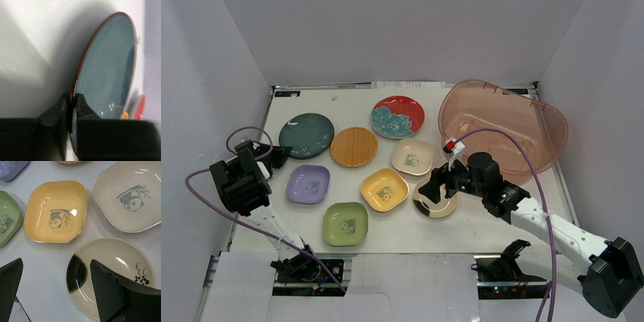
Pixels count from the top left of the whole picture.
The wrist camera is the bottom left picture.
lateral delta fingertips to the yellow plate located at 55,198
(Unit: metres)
left by 0.012 m
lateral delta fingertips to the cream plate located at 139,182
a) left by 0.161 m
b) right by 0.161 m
b) right by 0.161 m
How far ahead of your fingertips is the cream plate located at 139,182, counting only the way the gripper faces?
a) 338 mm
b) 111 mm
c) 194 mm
c) 194 mm
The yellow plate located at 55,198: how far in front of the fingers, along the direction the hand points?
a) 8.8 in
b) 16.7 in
a) 8.8 in
